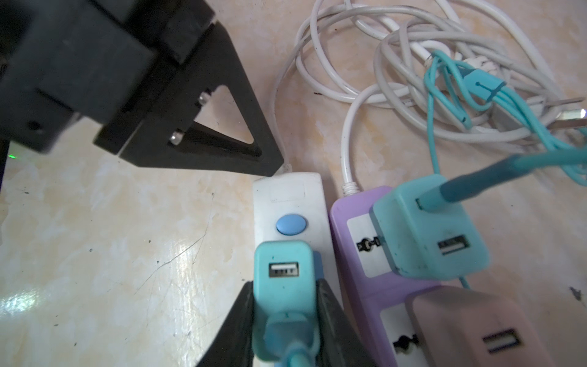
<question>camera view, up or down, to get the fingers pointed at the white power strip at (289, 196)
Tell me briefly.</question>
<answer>That's a move up.</answer>
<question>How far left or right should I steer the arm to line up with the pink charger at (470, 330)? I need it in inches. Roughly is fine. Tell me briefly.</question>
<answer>Probably 3 inches to the right.</answer>
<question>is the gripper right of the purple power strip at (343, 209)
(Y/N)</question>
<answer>N</answer>
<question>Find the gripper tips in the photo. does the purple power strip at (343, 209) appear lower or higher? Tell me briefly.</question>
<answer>In the photo, the purple power strip at (343, 209) appears higher than the gripper tips.</answer>
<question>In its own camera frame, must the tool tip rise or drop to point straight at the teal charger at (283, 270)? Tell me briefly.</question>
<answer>Should be up.</answer>
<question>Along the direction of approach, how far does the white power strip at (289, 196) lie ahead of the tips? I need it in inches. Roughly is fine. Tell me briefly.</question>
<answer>Roughly 2 inches ahead of the tips.</answer>
